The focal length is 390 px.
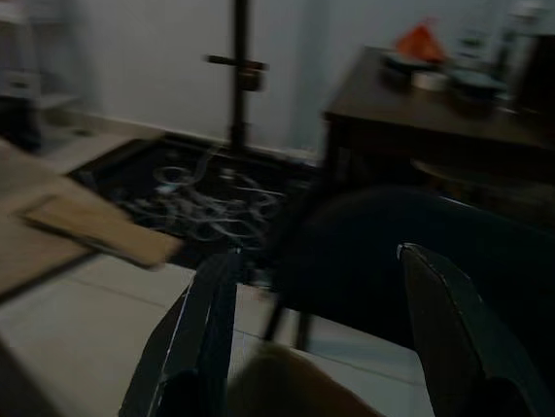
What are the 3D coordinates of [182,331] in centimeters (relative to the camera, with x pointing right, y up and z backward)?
(-1.8, -2.3, -7.5)

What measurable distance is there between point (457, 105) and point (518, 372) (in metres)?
0.896

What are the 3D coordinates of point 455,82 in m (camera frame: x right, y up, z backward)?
(0.433, 0.308, -0.944)

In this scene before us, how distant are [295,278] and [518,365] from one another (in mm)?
416

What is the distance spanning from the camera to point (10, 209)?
1.279 feet

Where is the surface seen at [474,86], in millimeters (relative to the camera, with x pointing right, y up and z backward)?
(452, 281, -887)

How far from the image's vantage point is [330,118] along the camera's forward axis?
75.8 cm

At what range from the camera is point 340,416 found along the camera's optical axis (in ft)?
1.301

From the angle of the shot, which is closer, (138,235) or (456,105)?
(138,235)

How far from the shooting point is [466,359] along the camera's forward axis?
2.80 inches

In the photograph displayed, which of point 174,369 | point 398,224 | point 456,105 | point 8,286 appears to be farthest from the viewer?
point 456,105

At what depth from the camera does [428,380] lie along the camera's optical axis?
0.287 feet

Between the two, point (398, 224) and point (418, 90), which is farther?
point (418, 90)

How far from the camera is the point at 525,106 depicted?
0.881 metres

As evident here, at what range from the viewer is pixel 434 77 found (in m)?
0.962

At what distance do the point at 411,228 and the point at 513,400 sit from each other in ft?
1.225

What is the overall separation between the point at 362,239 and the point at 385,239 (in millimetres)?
26

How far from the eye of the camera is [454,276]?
0.087m

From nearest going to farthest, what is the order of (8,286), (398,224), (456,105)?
1. (8,286)
2. (398,224)
3. (456,105)

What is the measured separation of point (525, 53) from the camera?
34.80 inches

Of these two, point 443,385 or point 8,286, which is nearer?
point 443,385

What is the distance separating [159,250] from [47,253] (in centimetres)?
9.5
